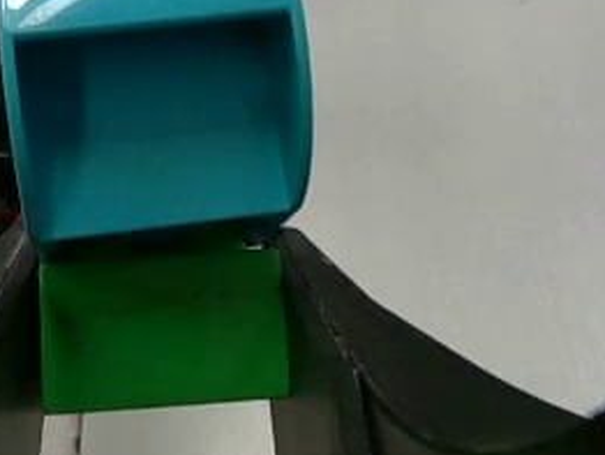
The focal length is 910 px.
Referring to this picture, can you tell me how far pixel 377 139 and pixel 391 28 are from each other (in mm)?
82

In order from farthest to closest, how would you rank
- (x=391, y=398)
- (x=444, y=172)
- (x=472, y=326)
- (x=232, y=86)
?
(x=444, y=172) → (x=472, y=326) → (x=232, y=86) → (x=391, y=398)

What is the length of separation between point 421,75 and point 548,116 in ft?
0.262

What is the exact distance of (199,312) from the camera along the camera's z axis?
0.400ft

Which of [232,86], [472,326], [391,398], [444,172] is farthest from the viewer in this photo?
[444,172]

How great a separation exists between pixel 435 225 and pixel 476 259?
0.100 ft

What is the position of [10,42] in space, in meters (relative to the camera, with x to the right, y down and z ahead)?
(-0.032, -0.020, 0.096)

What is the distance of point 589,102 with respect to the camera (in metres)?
0.513

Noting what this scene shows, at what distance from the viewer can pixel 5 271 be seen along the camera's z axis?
0.377ft

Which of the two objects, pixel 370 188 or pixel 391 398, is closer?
pixel 391 398

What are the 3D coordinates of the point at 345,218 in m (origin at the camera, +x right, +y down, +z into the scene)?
(0.023, -0.006, 0.531)

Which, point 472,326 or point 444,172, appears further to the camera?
point 444,172

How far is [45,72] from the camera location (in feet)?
0.329

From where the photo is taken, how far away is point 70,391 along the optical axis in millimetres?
119

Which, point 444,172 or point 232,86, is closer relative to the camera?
point 232,86

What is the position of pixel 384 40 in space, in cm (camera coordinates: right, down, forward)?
(5.1, -11.8, 57.8)

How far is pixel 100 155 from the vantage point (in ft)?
0.346

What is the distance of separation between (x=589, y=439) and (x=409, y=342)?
0.178 feet

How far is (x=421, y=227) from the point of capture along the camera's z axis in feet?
1.680

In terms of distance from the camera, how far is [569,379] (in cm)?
45.4

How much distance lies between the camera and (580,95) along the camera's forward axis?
20.29 inches
